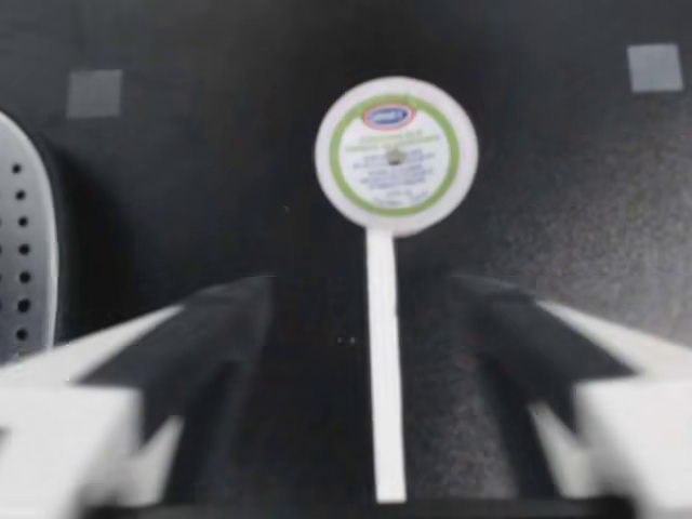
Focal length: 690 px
| the surface at (x=314, y=83) ↔ the surface at (x=612, y=82) distance | 112 millimeters |
| the surface at (x=373, y=18) distance from viewpoint | 265 millimeters |
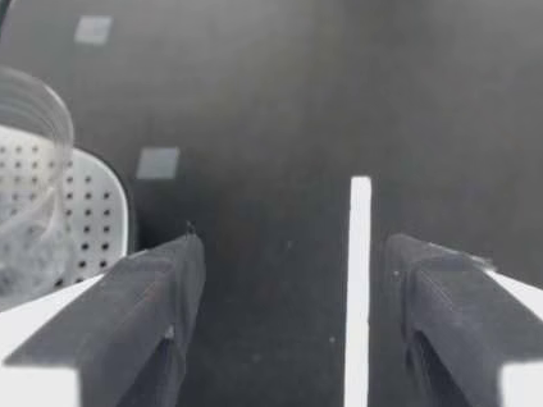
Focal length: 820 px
| the surface at (x=416, y=97) ↔ the surface at (x=99, y=206) distance | 173 millimeters |
| the surface at (x=539, y=113) distance from viewpoint | 416 millimeters |
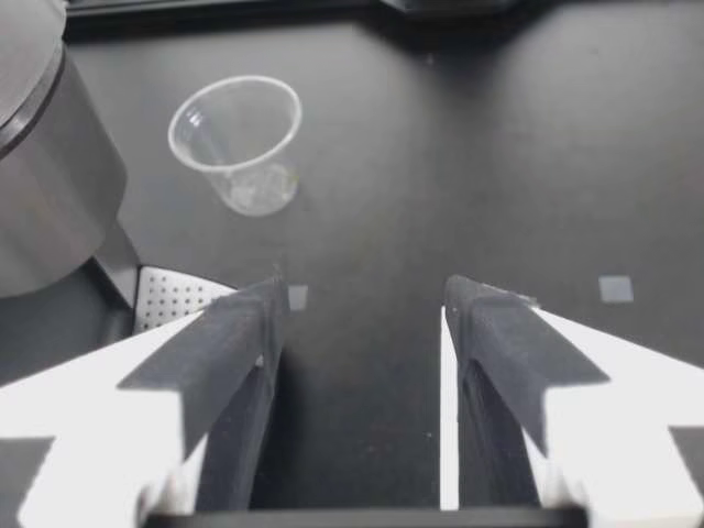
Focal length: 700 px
| the surface at (x=354, y=94) ↔ the surface at (x=400, y=492) distance | 331 millimeters |
| the surface at (x=96, y=309) distance from viewpoint | 419 millimeters |
